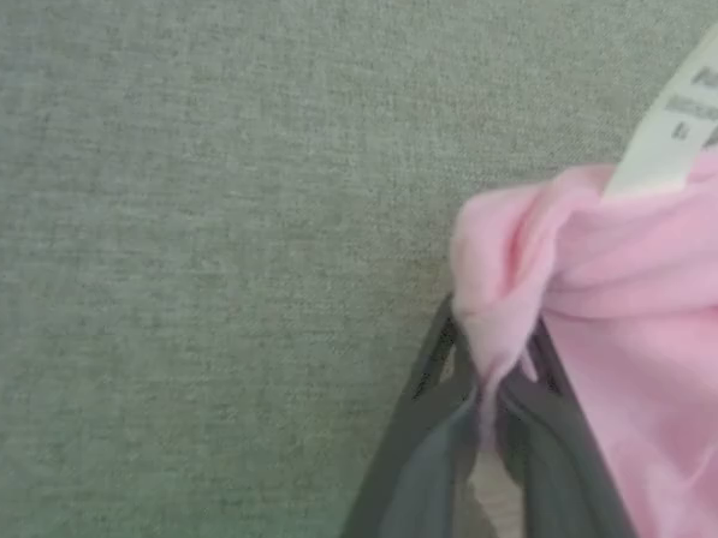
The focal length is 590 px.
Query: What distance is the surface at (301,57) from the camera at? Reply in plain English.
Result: Approximately 14.9 cm.
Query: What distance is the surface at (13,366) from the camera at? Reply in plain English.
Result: It's 11.6 cm away.
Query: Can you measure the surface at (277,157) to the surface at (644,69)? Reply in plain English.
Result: Approximately 11.9 cm.
